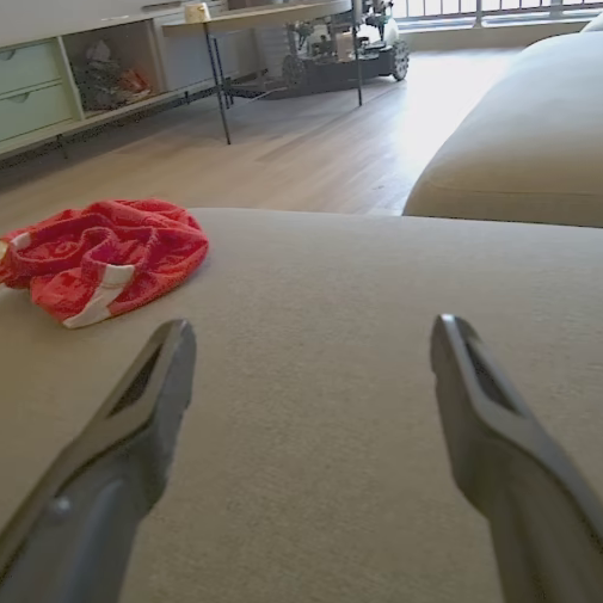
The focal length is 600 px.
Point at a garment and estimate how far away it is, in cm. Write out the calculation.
Pixel: (103, 257)
Edge pixels: (25, 288), (196, 222)
Size in the image = √((196 - 25)² + (288 - 222)²) = 183 px
Real size ≈ 14.3 cm
Depth = focal length · real size / size in the image = 600 · 14.3 / 183 = 46.9 cm
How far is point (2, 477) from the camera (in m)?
0.313
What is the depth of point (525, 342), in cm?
33.1
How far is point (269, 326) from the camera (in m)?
0.388
